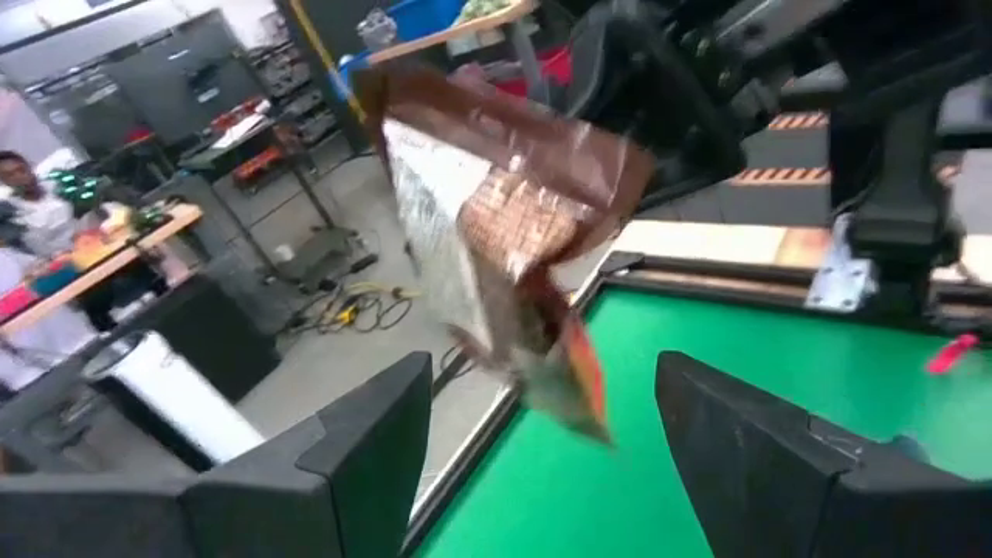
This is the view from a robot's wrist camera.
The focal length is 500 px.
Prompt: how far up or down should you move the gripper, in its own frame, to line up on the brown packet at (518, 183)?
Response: Up 1.6in.

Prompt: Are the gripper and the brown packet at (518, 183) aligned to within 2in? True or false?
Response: True.

